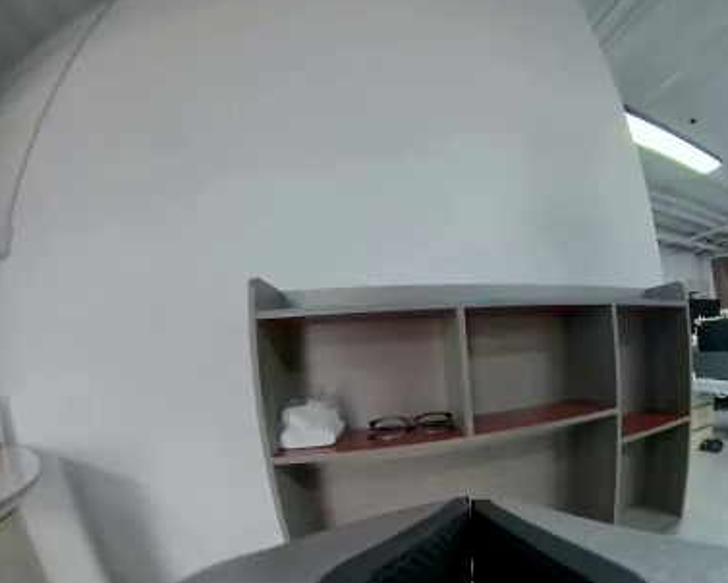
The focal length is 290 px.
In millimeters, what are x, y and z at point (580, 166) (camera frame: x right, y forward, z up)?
(518, 610, 357)

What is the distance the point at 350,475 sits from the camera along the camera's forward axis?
19.66 inches

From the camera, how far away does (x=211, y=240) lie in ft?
2.005

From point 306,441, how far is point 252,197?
477mm

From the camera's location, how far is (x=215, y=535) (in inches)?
19.33

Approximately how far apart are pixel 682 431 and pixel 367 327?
0.765 m

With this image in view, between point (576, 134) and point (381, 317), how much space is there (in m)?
0.723

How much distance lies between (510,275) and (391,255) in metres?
0.250

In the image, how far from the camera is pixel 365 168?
622 millimetres

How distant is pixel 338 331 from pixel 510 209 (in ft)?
1.457

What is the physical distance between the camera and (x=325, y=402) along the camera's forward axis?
50.7cm

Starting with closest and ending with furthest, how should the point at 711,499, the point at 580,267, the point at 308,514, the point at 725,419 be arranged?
the point at 308,514, the point at 580,267, the point at 711,499, the point at 725,419

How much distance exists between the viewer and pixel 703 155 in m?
1.087

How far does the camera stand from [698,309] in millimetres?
2257

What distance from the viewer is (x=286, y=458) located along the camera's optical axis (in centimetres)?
39.9

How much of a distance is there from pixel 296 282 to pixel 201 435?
35.1cm

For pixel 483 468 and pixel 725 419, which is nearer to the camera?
pixel 483 468

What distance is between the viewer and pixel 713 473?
32.73 inches

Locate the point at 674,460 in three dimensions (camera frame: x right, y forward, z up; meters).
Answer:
(0.712, 0.344, -0.375)

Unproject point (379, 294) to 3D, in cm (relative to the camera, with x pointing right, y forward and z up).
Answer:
(2.8, 55.9, -0.5)

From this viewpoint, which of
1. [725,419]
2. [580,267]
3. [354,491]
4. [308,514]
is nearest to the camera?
[308,514]

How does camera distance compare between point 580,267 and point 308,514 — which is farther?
point 580,267

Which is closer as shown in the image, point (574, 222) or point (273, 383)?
point (273, 383)
